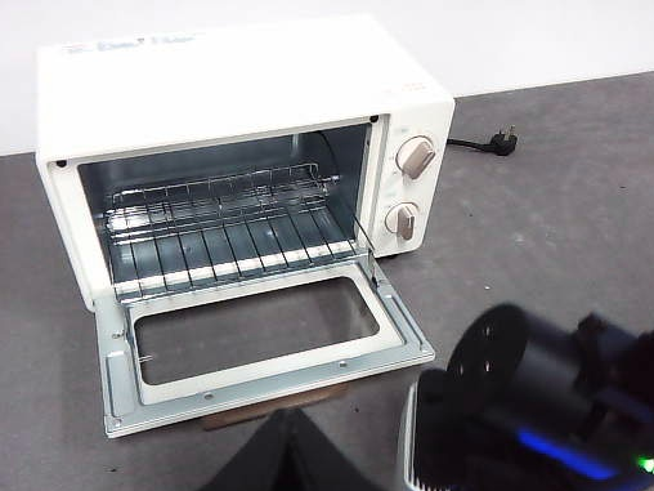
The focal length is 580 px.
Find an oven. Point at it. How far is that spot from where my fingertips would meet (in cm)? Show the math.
Where the fingertips would meet: pixel (292, 450), depth ~ 12.3 cm
Oven: pixel (233, 173), depth ~ 70.9 cm
Ahead = object depth - fingertip depth = 70.9 - 12.3 = 58.6 cm
Right of the fingertips ~ -6.7 cm
Down from the fingertips ~ -19.6 cm
Straight-line distance = sqrt(ahead**2 + right**2 + down**2) = sqrt(58.6**2 + (-6.7)**2 + (-19.6)**2) = 62.2 cm
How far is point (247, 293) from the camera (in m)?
0.588
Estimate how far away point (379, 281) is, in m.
0.592
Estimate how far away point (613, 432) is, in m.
0.277
